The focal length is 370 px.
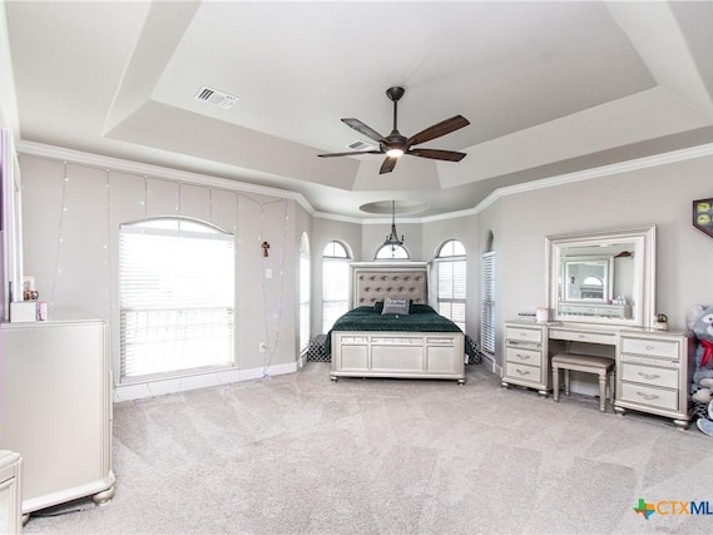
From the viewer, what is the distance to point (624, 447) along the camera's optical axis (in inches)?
120

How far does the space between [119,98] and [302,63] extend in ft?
4.59

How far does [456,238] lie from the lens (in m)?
6.75

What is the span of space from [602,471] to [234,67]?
389 cm

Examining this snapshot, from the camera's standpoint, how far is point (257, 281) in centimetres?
489

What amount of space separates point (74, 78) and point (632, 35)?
3.56m

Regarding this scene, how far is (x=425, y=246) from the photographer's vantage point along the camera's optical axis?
7.21 m

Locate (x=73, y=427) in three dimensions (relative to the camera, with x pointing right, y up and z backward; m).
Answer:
(-1.64, -0.93, -2.06)

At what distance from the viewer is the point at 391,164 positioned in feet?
11.1

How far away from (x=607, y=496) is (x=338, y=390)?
2.72m

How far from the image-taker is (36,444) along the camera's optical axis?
6.43 ft

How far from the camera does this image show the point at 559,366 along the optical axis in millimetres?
4177

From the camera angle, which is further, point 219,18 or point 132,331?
point 132,331

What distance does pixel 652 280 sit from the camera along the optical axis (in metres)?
3.91

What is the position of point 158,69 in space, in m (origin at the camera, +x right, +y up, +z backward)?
(-1.42, 1.42, -2.59)

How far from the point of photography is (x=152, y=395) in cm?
404

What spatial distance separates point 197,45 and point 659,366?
4745mm

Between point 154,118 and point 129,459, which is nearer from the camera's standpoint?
point 129,459

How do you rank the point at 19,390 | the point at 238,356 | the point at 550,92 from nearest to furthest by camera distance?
the point at 19,390
the point at 550,92
the point at 238,356

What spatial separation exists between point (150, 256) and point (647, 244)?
5.33 meters

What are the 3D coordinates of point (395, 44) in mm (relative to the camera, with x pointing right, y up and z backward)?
(249, 1464, -2449)

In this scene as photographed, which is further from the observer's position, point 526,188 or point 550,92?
point 526,188

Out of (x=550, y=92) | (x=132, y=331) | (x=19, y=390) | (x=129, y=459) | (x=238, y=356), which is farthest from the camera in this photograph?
(x=238, y=356)
